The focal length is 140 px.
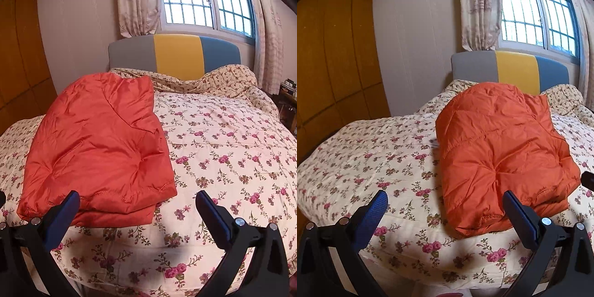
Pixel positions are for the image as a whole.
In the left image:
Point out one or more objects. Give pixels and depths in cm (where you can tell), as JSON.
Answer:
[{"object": "barred window", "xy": [208, 13]}, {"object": "crumpled floral quilt", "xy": [224, 79], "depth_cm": 91.4}]

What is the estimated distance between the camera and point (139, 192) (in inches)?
7.03

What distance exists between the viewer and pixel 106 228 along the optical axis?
188 millimetres

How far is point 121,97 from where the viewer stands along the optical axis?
0.247 meters

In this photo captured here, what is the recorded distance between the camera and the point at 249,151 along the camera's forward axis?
303 mm

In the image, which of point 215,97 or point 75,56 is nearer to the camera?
point 215,97

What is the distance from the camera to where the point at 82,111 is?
0.718ft

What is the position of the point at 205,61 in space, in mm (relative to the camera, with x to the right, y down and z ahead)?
(464, -687, 890)

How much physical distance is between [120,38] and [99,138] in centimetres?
138.5

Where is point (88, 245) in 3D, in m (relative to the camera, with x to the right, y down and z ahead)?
(-0.090, 0.149, 0.163)

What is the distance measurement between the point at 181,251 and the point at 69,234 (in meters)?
0.178

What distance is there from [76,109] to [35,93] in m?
1.530

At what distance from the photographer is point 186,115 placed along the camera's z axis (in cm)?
44.9

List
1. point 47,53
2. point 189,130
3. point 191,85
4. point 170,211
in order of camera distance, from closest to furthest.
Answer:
point 170,211, point 189,130, point 191,85, point 47,53

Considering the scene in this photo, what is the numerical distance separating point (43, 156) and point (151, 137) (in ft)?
0.620

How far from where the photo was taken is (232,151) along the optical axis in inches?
12.16

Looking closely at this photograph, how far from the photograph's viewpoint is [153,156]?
8.13 inches

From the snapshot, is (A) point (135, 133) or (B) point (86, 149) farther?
(A) point (135, 133)
